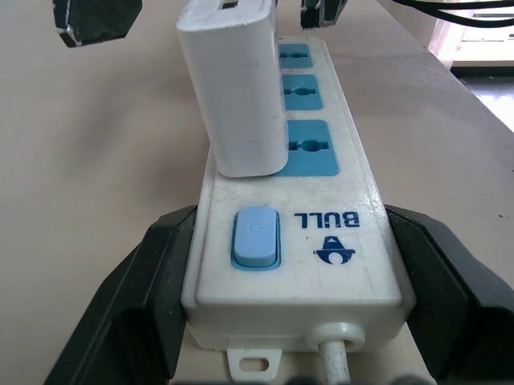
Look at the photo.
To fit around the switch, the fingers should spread 1.1 cm.
